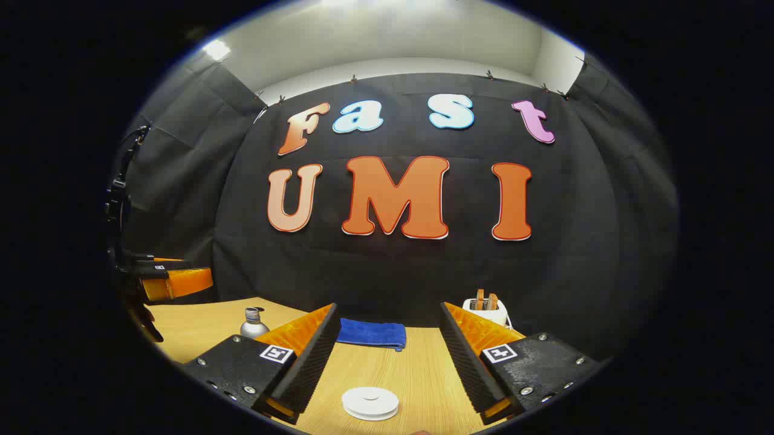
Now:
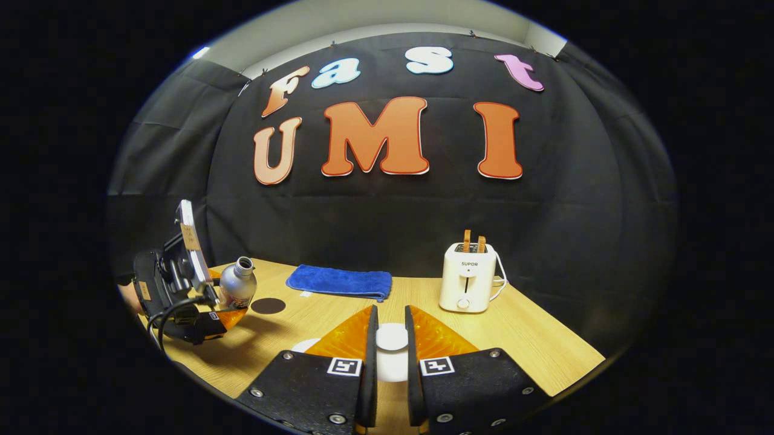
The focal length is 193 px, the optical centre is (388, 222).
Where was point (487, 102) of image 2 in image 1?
[504, 163]
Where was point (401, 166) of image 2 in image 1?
[422, 230]
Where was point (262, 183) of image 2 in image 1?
[275, 228]
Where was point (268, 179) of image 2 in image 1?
[283, 226]
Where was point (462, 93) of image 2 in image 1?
[482, 152]
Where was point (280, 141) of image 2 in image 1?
[298, 188]
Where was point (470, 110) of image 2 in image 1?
[488, 171]
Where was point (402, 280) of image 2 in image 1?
[415, 331]
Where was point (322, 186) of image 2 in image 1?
[340, 241]
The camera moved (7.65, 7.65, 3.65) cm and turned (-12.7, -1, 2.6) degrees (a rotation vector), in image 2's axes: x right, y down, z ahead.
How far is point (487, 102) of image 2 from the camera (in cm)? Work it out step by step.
Match in image 1: (504, 163)
Lens distortion: too large to triangulate
Estimated depth ≈ 45.4 cm
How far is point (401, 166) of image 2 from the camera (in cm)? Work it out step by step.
Match in image 1: (422, 230)
Lens distortion: too large to triangulate
Estimated depth ≈ 57.7 cm
